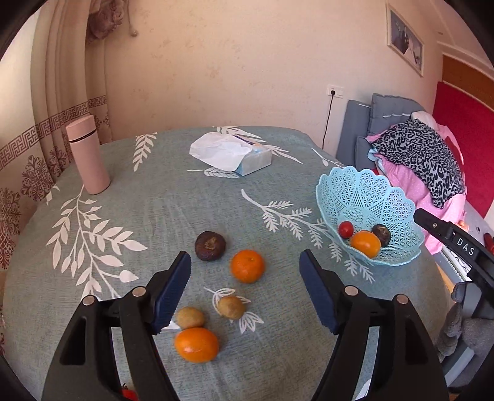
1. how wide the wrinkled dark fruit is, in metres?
The width of the wrinkled dark fruit is 0.04 m.
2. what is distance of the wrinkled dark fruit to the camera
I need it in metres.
Measured from the camera, the wrinkled dark fruit is 0.23 m away.
